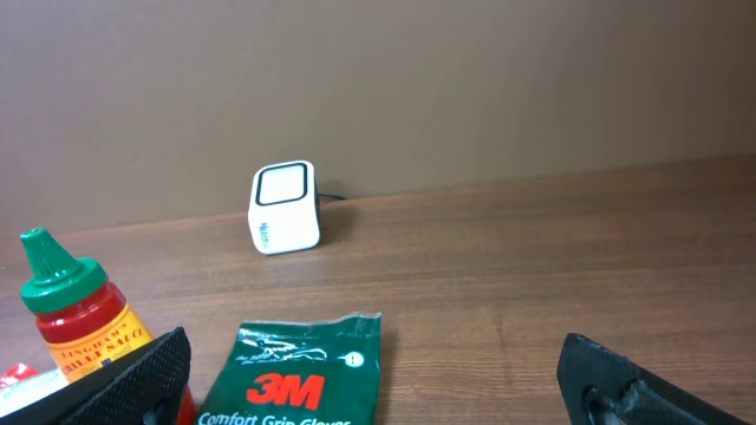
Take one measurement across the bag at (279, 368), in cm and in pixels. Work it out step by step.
True span ≈ 13.3 cm
Edges: (223, 368), (379, 368)
Span in pixels = 379 − 223 = 156 px
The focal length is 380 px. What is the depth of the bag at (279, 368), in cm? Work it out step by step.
Depth = focal length × true span ÷ span in pixels = 380 × 13.3 ÷ 156 = 32.4 cm
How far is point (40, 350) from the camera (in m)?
0.407
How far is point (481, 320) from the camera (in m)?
0.349
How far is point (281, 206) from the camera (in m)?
0.497
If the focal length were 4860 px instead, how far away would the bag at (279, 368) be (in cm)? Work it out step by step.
Depth = focal length × true span ÷ span in pixels = 4860 × 13.3 ÷ 156 = 414.3 cm
